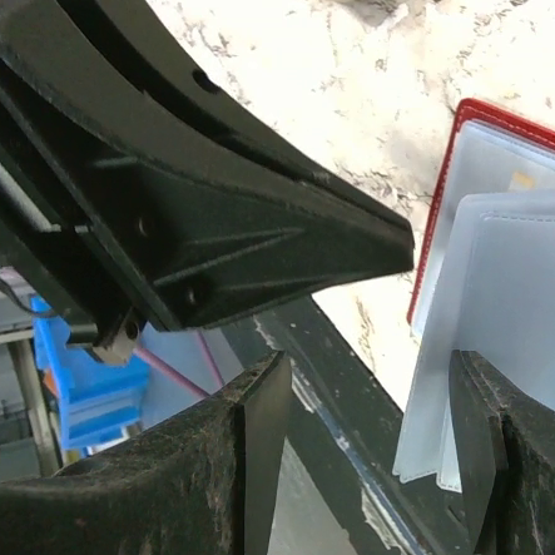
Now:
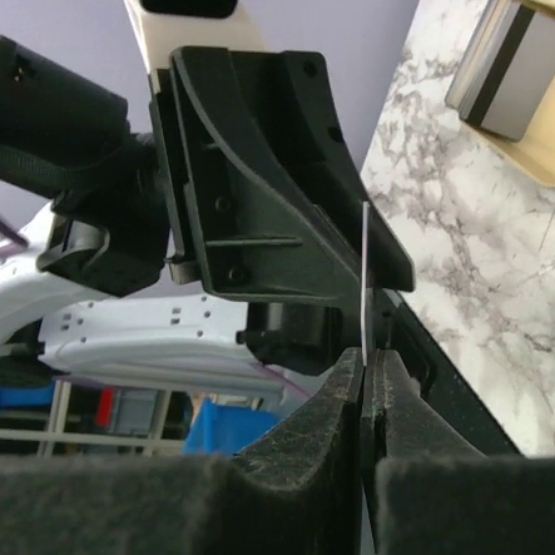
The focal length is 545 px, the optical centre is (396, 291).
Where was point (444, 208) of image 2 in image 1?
[205, 22]
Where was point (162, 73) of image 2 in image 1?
moved
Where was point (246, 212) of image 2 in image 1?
moved
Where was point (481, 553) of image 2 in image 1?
on the gripper
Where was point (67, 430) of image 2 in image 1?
out of view
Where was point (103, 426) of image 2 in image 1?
out of view
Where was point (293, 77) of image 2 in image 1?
moved
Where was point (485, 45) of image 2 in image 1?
out of view
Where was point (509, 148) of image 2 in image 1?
out of view
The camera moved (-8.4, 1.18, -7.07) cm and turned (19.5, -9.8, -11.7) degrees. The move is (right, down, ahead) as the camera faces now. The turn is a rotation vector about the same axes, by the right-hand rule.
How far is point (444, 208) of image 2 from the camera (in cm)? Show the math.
In image 1: (205, 22)
Lens distortion: small
Corrected for the turn = (205, 22) rotated by (-19.5, 9.8, 11.7) degrees = (351, 212)
Shift in x = 351 - 444 = -93 px
Pixels from centre = 351 - 396 = -45 px
Depth = (focal length * move right - pixels from centre * move ahead) / shift = (545 * (-8.4) - (-45) * (-7.07)) / (-93) = (-4578 - 318.15) / (-93) = -4896.15 / (-93) = 52.6 cm
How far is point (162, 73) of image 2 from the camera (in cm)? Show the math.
In image 1: it moved, so can't triangulate
Estimated depth: about 21.7 cm
